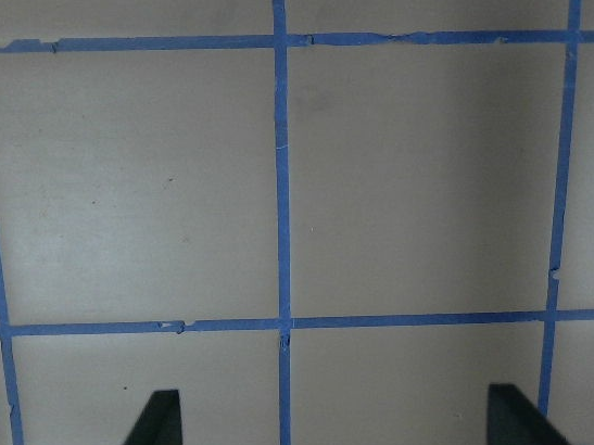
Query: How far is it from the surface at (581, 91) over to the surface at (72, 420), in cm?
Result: Straight line: 53.1cm.
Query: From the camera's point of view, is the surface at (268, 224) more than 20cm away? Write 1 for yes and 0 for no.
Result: 1
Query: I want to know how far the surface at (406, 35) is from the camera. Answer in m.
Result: It's 0.406m away.
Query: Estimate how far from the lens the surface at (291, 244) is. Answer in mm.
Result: The depth is 437mm.
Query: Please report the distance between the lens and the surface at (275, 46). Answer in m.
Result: The surface at (275, 46) sits about 0.404m away.
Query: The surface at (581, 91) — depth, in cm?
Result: That's 41.9cm.
